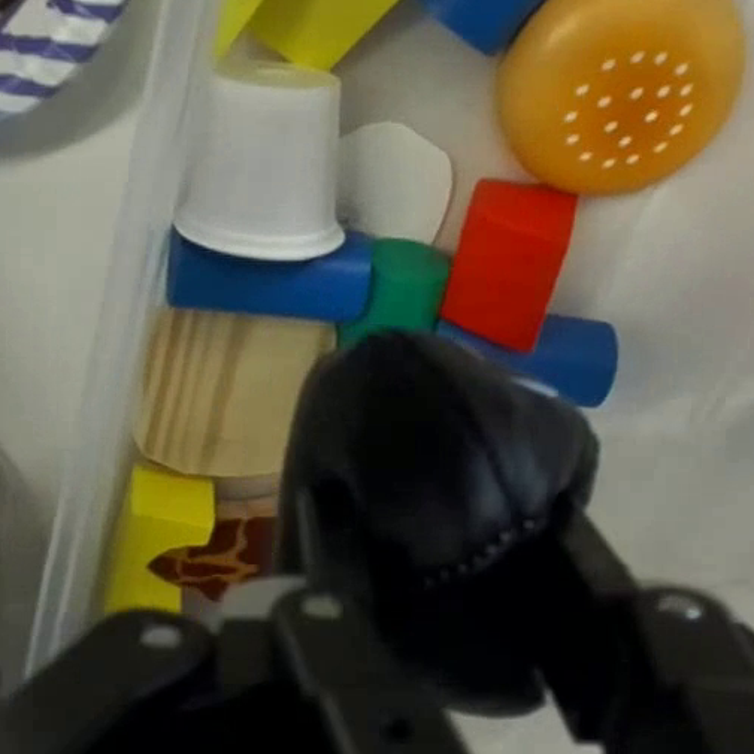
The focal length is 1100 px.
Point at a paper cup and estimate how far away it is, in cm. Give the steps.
Location: (260, 184)
Endpoints: (256, 257), (276, 62)
Apparent size = √((276 − 256)² + (257 − 62)²) = 196 px
Real size ≈ 5.4 cm
Distance from the camera = focal length × real size / apparent size = 1100 × 5.4 / 196 = 30.3 cm
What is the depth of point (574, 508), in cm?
15.6
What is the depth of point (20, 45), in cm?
29.1
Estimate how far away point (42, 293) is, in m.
0.37
